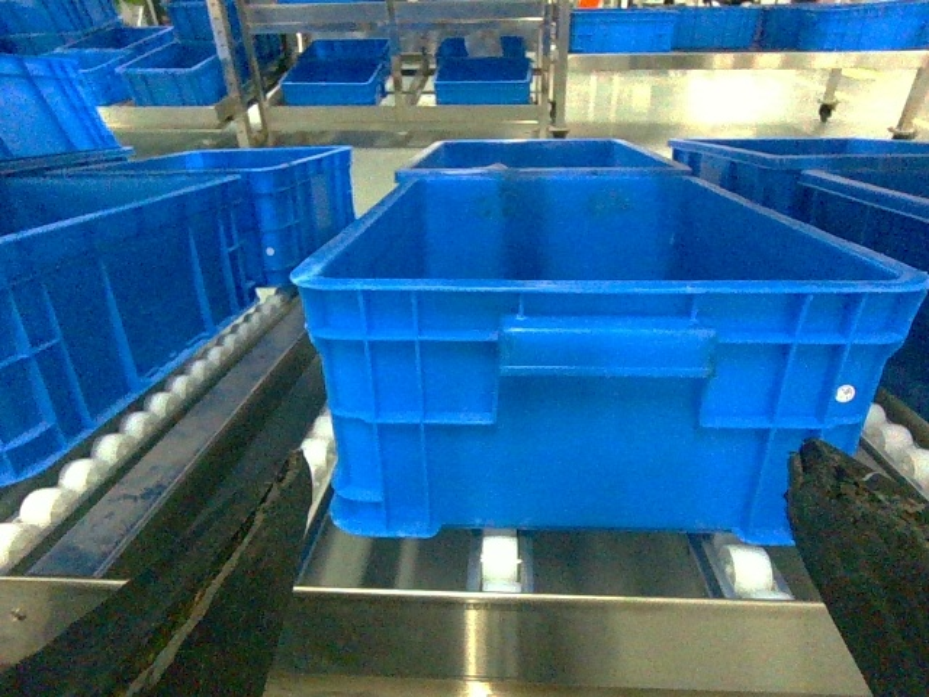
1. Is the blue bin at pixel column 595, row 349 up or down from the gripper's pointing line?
down
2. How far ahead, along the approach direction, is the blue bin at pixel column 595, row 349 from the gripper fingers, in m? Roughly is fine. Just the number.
0.16
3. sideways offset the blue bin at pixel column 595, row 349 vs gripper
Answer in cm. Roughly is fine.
right by 4
